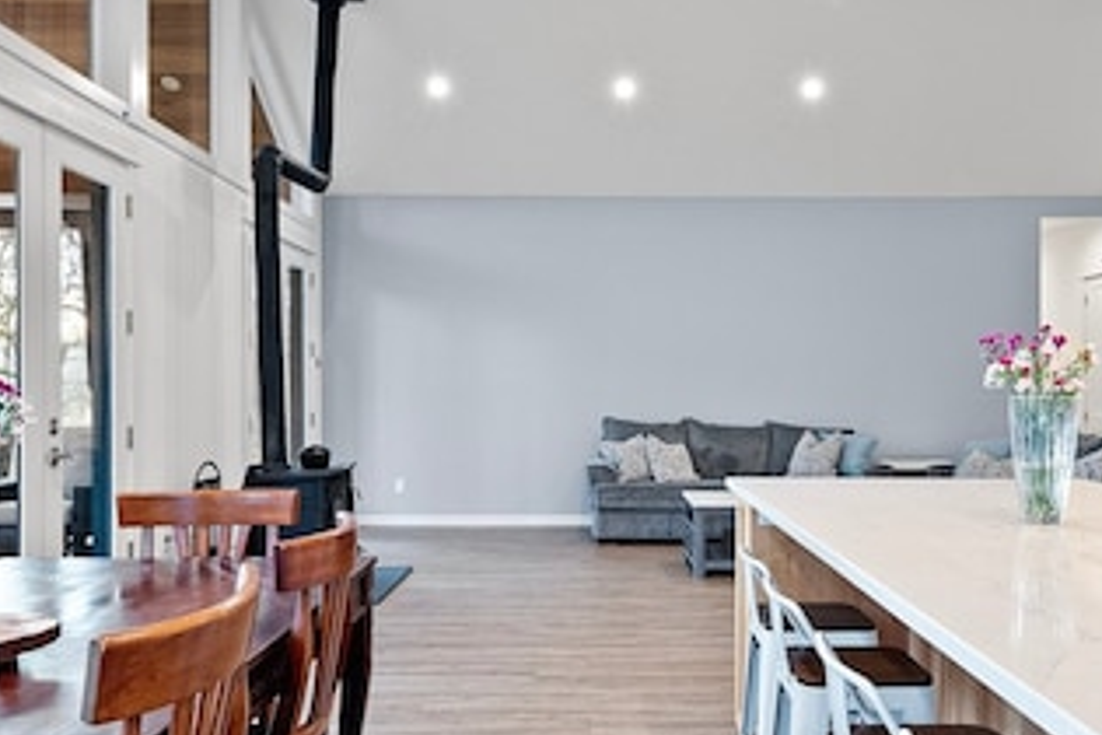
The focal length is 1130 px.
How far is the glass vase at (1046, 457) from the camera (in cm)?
263.5
